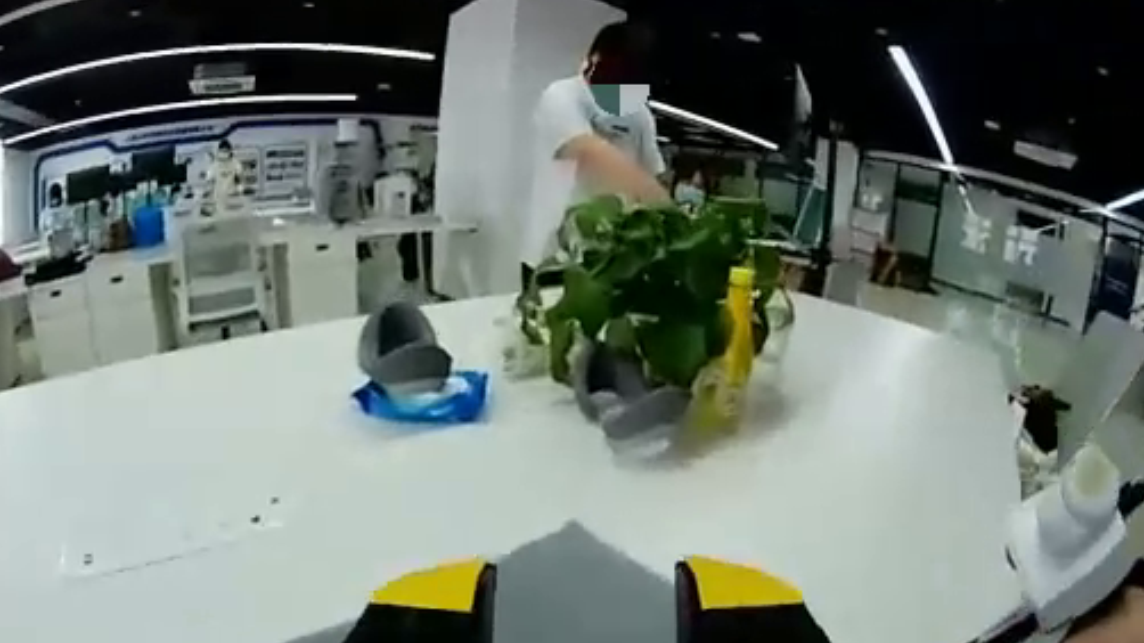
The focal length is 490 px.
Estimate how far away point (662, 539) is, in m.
0.407
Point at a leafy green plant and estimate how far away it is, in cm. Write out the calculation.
Pixel: (648, 267)
Edge pixels: (646, 367), (652, 207)
Apparent size = sqrt((652 - 646)^2 + (367 - 207)^2) = 160 px
Physical size: about 20.0 cm
Depth = focal length * physical size / apparent size = 490 * 20.0 / 160 = 61.2 cm
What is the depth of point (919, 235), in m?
5.641
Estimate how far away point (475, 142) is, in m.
3.199
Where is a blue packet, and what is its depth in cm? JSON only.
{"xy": [461, 402], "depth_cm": 57.8}
